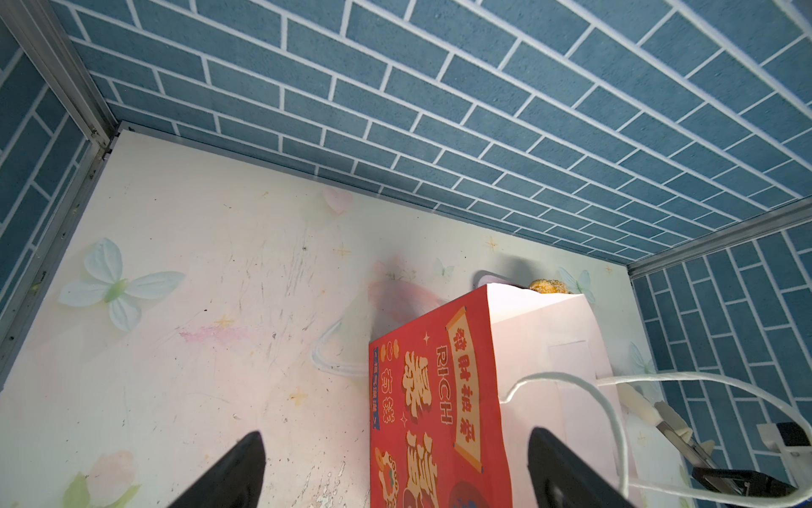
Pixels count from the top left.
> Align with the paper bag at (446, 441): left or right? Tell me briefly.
Looks like right.
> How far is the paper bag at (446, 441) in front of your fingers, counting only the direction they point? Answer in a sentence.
The paper bag at (446, 441) is 91 millimetres ahead.
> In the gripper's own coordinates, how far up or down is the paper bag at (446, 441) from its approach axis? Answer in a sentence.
Move the gripper 130 millimetres down.
